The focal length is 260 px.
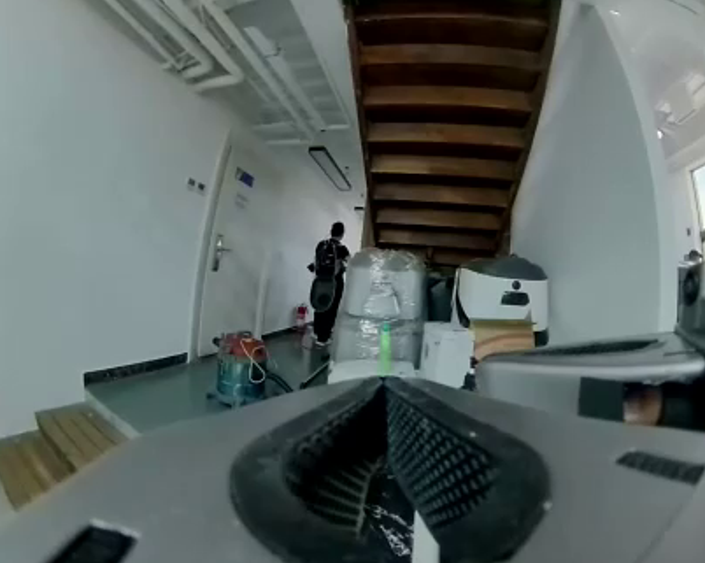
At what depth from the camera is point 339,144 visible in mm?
3128

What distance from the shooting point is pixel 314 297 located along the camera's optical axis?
132.59 inches

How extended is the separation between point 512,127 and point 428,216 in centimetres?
107.3

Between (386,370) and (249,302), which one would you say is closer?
(386,370)

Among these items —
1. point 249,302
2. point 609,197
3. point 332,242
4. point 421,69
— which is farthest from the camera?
point 332,242

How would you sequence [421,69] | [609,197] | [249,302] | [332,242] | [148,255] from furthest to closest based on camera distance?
1. [332,242]
2. [249,302]
3. [148,255]
4. [421,69]
5. [609,197]

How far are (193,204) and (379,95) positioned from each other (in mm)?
1702

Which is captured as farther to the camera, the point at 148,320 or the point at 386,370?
the point at 148,320

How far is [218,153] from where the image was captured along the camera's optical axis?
212.7 cm

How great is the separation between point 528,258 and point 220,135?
9.568ft

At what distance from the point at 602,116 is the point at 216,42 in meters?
2.305

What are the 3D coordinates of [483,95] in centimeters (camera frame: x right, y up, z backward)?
(83.6, 120.9, -133.9)

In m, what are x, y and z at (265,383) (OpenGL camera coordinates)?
(-0.607, -0.711, -1.793)

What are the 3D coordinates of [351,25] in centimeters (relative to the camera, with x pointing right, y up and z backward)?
(-4.9, 150.8, -115.2)

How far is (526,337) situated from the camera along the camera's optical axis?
1.110 m

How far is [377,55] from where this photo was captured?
1.320m

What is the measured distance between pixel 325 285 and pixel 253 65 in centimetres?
245.7

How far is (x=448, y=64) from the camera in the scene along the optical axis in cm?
121.3

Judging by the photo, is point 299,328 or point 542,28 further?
point 299,328

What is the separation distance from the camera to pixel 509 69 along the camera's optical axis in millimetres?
1119

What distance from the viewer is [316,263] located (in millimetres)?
3424

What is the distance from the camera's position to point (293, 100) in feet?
6.629

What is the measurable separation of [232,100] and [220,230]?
4.120 feet
